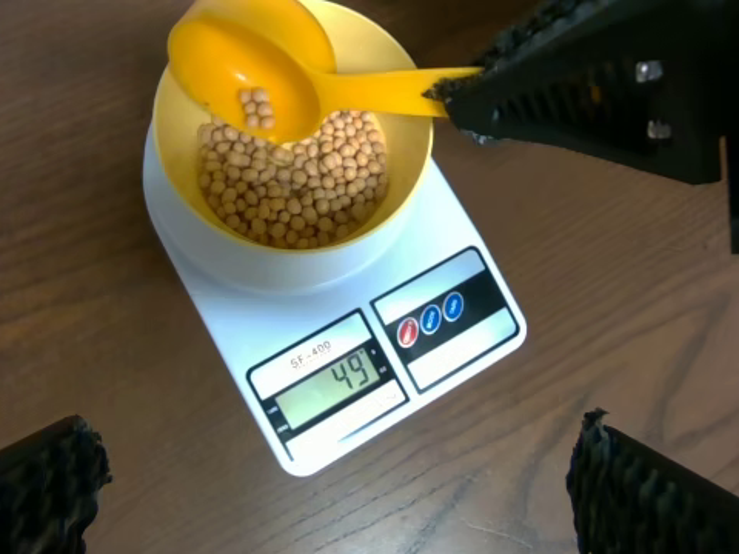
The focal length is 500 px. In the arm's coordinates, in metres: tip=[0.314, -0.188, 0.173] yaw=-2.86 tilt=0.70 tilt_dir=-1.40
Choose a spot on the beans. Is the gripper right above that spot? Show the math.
Beans: at (299, 176)
Going straight down, the gripper lands at: (306, 420)
Error right in the image ≈ -0.008 m
Error up in the image ≈ 0.114 m
Image right, in the arm's axes = (cos(yaw), sin(yaw)) = (cos(-2.86), sin(-2.86)) = (-0.961, -0.278)
Image up, in the arm's axes = (-sin(yaw), cos(yaw)) = (0.278, -0.961)
Move = error right × image right + error up × image up = -0.008 × (-0.961, -0.278) + 0.114 × (0.278, -0.961) = (0.039, -0.107) m
Target = tip + move = (0.314, -0.188) + (0.039, -0.107) = (0.353, -0.295) m
Distance to move = √(0.039² + (-0.107)²) = 0.114 m
Lined up (within 0.02 m)? 0.114 ≥ 0.02, so no
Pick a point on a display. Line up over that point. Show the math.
Display: at (336, 374)
Going straight down, the gripper lands at: (306, 420)
Error right in the image ≈ 0.015 m
Error up in the image ≈ 0.023 m
Image right, in the arm's axes = (cos(yaw), sin(yaw)) = (cos(-2.86), sin(-2.86)) = (-0.961, -0.278)
Image up, in the arm's axes = (-sin(yaw), cos(yaw)) = (0.278, -0.961)
Move = error right × image right + error up × image up = 0.015 × (-0.961, -0.278) + 0.023 × (0.278, -0.961) = (-0.008, -0.026) m
Target = tip + move = (0.314, -0.188) + (-0.008, -0.026) = (0.306, -0.214) m
Distance to move = √((-0.008)² + (-0.026)²) = 0.027 m
Already lined up (within 0.02 m)? 0.027 ≥ 0.02, so no
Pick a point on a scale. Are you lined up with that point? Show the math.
Scale: at (305, 300)
Going straight down, the gripper lands at: (306, 420)
Error right in the image ≈ -0.003 m
Error up in the image ≈ 0.059 m
Image right, in the arm's axes = (cos(yaw), sin(yaw)) = (cos(-2.86), sin(-2.86)) = (-0.961, -0.278)
Image up, in the arm's axes = (-sin(yaw), cos(yaw)) = (0.278, -0.961)
Move = error right × image right + error up × image up = -0.003 × (-0.961, -0.278) + 0.059 × (0.278, -0.961) = (0.019, -0.056) m
Target = tip + move = (0.314, -0.188) + (0.019, -0.056) = (0.333, -0.244) m
Distance to move = √(0.019² + (-0.056)²) = 0.059 m
Lined up (within 0.02 m)? 0.059 ≥ 0.02, so no
